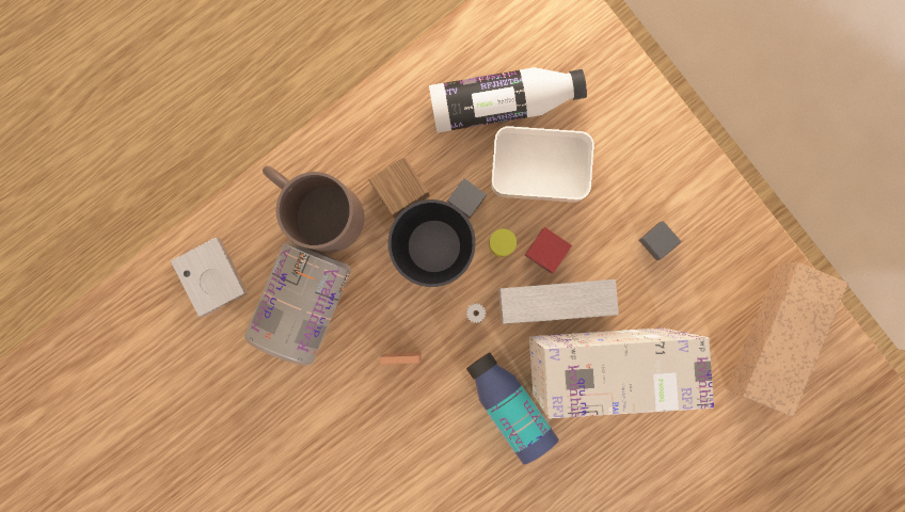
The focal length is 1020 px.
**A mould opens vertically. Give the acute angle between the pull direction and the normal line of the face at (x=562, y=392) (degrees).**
0

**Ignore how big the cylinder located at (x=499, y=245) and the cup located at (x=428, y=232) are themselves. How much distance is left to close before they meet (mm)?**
20

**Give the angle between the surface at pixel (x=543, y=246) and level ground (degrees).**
0

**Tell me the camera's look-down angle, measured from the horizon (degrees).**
88

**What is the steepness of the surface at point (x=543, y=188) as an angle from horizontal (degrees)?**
0

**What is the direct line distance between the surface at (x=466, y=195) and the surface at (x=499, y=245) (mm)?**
63

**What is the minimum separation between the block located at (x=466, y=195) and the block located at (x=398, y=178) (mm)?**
20

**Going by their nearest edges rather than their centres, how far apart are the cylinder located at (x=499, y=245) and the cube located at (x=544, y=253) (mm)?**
13

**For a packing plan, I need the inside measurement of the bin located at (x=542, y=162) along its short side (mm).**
66

